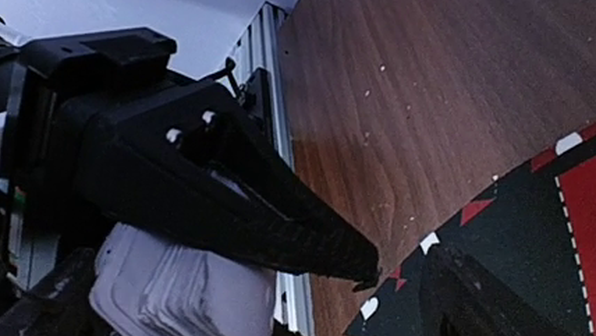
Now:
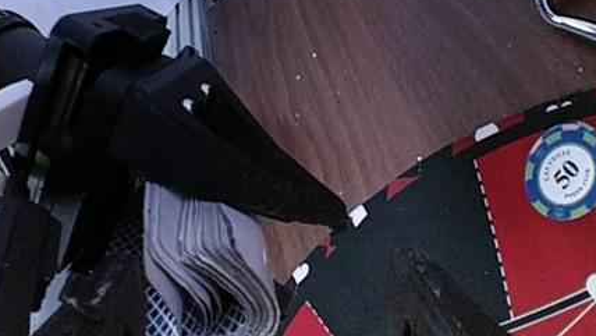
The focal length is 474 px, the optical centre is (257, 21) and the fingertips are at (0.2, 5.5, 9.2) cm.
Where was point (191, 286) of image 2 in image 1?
out of view
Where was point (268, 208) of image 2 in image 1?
[269, 258]
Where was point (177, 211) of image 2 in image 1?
[155, 258]
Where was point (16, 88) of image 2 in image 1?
out of view
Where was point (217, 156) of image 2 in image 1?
[201, 200]
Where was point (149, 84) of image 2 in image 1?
[120, 112]
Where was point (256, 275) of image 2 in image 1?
out of view
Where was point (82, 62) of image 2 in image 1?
[51, 90]
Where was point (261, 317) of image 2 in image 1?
out of view
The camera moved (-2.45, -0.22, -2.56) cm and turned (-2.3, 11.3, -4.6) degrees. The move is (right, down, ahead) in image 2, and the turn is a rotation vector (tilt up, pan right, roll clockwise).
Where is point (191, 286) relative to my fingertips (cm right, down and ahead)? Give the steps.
In image 1: out of view, so can't triangulate
Estimated depth ~ 10.3 cm
Right of the camera ~ -1.6 cm
Down from the camera ~ 6.5 cm
Offset = (right, down, depth) - fingertips = (-1.6, 6.5, 10.3) - (0.2, 5.5, 9.2) = (-1.8, 1.0, 1.1) cm
Between the fingers? maybe
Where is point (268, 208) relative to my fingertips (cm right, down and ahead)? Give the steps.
In image 1: (269, 258)
Lens distortion: noticeable, but triangulation still works here
Corrected for the turn = (269, 258) rotated by (2.3, -11.3, 4.6) degrees = (157, 235)
Parallax in x = 157 - 268 = -111 px
Pixels from centre = 157 - 257 = -100 px
Depth = (focal length * move right - pixels from centre * move ahead) / parallax = (474 * (-2.45) - (-100) * (-2.56)) / (-111) = (-1161.3 - 256) / (-111) = -1417.3 / (-111) = 12.8 cm
Right of the camera ~ 0.3 cm
Down from the camera ~ 5.3 cm
Offset = (right, down, depth) - fingertips = (0.3, 5.3, 12.8) - (0.2, 5.5, 9.2) = (0.1, -0.2, 3.6) cm
Between the fingers? no
